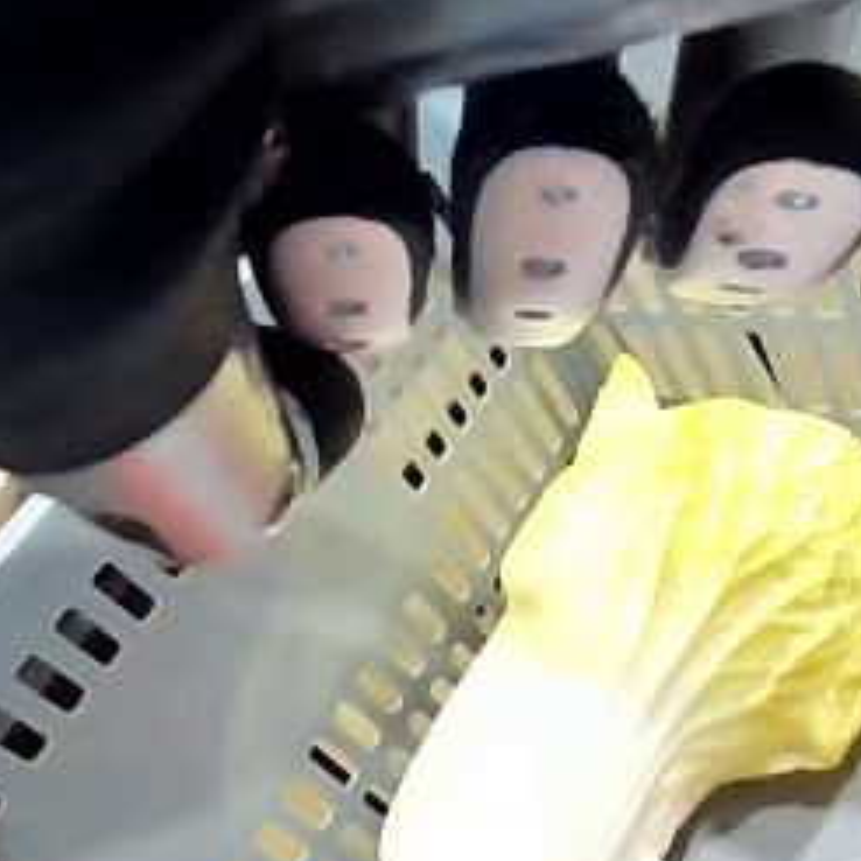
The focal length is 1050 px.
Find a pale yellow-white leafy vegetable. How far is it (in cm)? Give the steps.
Position in the image: (698, 638)
Endpoints: (502, 620), (786, 772)
Span in pixels = sqrt((786 - 502)^2 + (772 - 620)^2) = 322 px
Actual span: about 8.2 cm
Distance = focal length * actual span / span in pixels = 1050 * 8.2 / 322 = 26.7 cm
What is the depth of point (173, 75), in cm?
6.3
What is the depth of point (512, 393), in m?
0.323
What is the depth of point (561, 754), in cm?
25.0
